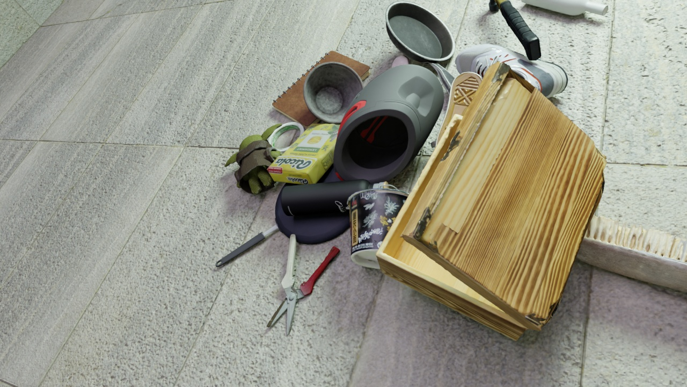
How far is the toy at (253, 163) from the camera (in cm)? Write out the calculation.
Opposite edges: (281, 124), (238, 187)
True span across the view ≈ 17.5 cm
Span in pixels = √((281 - 238)² + (187 - 124)²) = 76 px
Focal length ≈ 490 px
Depth = focal length · true span / span in pixels = 490 · 17.5 / 76 = 112.8 cm
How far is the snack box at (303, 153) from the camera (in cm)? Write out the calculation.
Opposite edges: (279, 182), (338, 124)
True span across the view ≈ 18.0 cm
Span in pixels = √((338 - 279)² + (182 - 124)²) = 83 px
Depth = focal length · true span / span in pixels = 490 · 18.0 / 83 = 106.3 cm
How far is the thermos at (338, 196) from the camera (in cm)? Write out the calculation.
Opposite edges: (279, 198), (396, 189)
True span across the view ≈ 23.0 cm
Span in pixels = √((396 - 279)² + (198 - 189)²) = 117 px
Depth = focal length · true span / span in pixels = 490 · 23.0 / 117 = 96.3 cm
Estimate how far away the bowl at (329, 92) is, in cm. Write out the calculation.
Opposite edges: (349, 66), (316, 117)
True span across the view ≈ 14.3 cm
Span in pixels = √((349 - 316)² + (117 - 66)²) = 61 px
Depth = focal length · true span / span in pixels = 490 · 14.3 / 61 = 114.9 cm
